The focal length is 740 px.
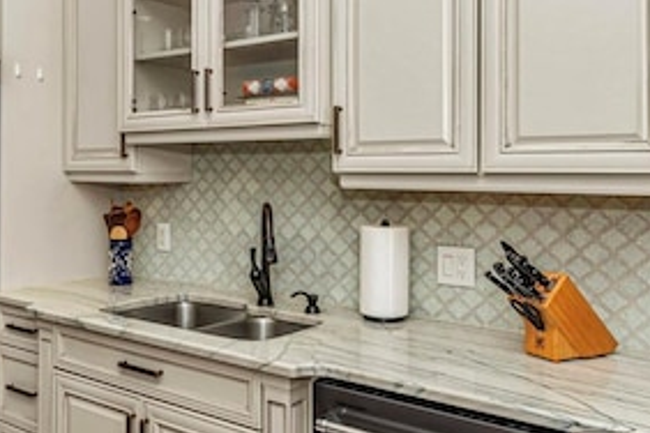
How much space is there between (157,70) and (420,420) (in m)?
1.53

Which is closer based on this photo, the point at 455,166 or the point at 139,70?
the point at 455,166

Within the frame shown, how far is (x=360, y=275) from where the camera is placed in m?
2.34

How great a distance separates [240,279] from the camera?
281cm

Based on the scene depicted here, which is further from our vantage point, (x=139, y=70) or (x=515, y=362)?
(x=139, y=70)

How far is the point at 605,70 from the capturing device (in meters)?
1.68

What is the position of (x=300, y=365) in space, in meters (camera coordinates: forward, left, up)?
(1.82, 0.06, -0.35)

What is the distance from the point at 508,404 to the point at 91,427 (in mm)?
1349

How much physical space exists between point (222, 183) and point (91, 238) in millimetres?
676

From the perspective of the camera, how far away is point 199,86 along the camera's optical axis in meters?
2.39

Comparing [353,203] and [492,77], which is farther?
[353,203]

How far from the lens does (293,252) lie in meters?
2.64

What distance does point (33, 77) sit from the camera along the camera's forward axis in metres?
2.80

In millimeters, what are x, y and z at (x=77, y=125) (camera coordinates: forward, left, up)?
(2877, 996, 368)

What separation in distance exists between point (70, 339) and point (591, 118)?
169cm

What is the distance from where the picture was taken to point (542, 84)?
1768 mm

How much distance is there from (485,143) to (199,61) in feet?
3.35

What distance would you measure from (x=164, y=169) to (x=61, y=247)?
57cm

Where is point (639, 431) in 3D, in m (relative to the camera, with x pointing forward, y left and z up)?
(1.42, -0.56, -0.38)

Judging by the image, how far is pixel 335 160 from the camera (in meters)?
2.13

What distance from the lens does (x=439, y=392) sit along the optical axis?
1646 millimetres
